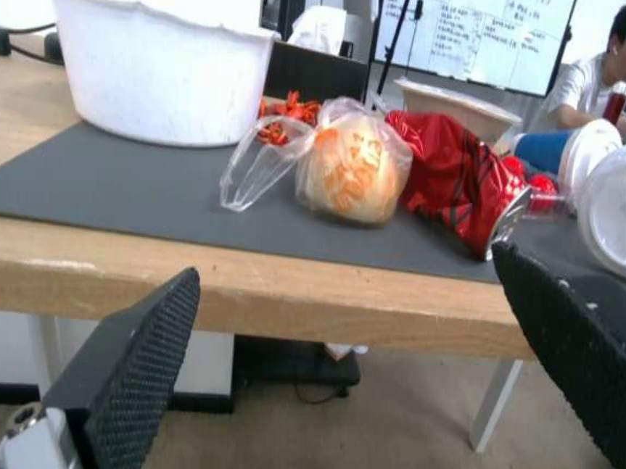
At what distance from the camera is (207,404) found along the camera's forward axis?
1010 millimetres

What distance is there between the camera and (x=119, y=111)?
30.1cm

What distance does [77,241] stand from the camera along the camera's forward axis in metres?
0.182

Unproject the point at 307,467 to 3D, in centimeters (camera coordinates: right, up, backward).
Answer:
(-1.3, -47.5, -95.1)

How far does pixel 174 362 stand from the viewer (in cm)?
9.5

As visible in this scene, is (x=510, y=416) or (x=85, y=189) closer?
(x=85, y=189)

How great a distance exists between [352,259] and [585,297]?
14.9 centimetres

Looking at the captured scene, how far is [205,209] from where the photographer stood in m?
0.237

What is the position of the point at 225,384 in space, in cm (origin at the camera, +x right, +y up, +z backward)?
(-24.8, -32.2, -100.3)

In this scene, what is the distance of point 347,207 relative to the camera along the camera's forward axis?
9.84 inches

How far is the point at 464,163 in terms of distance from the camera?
0.269m

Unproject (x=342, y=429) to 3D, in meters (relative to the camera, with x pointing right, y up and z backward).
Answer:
(0.089, -0.446, -1.068)

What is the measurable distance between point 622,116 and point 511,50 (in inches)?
57.32

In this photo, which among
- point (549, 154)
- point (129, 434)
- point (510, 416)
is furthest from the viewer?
point (510, 416)

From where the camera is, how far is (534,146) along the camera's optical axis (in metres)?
0.463

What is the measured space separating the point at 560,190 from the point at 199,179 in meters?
0.394

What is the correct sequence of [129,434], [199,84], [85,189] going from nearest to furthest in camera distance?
[129,434], [85,189], [199,84]

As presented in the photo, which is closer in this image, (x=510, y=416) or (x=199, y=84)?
(x=199, y=84)

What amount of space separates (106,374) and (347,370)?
3.738 ft

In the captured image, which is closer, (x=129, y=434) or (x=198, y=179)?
(x=129, y=434)

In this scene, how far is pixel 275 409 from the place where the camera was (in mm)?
1072

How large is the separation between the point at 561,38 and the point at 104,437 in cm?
335.3

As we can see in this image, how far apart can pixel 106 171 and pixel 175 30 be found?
9.7cm
